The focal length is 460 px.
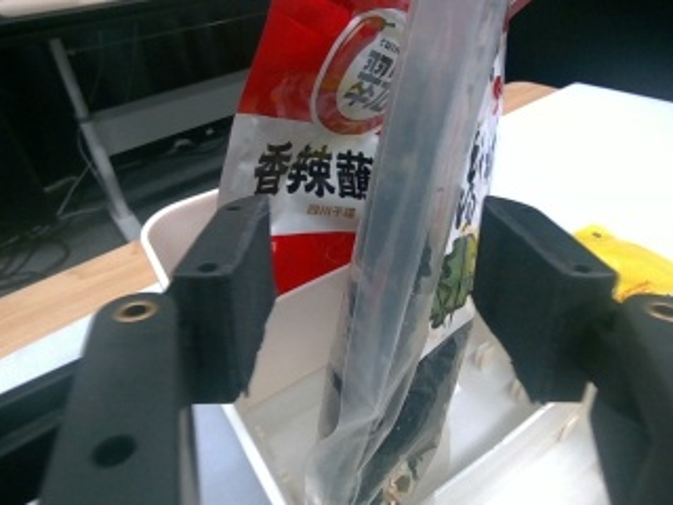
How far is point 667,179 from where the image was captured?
0.400 meters

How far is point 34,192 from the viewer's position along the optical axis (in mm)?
1458

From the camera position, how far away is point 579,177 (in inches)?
16.26

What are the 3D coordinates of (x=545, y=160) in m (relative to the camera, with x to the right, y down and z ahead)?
(0.206, -0.090, 0.442)

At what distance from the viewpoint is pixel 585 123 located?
515mm

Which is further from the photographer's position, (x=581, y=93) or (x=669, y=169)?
(x=581, y=93)

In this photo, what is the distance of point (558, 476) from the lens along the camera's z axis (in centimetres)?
19.5

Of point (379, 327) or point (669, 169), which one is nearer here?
point (379, 327)

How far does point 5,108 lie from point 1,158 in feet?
0.487

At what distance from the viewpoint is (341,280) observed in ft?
0.750

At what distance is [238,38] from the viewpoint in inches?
64.24

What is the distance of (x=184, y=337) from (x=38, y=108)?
1.645 metres

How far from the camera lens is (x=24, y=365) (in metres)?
0.271

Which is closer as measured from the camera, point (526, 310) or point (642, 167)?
point (526, 310)

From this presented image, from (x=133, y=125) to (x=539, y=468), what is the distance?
1.590 m

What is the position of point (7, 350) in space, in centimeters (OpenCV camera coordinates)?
(-21.9, 6.5, 30.5)

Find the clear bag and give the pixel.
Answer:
(417, 211)

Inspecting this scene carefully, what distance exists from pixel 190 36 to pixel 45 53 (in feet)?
1.420
